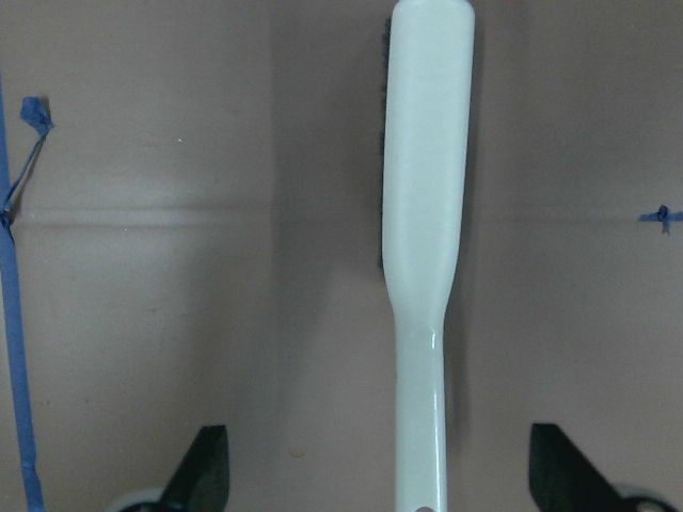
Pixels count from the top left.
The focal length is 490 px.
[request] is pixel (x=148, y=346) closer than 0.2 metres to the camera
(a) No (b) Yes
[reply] (a)
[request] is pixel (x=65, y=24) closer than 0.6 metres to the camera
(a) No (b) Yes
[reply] (b)
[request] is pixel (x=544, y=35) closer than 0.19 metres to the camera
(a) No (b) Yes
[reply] (a)
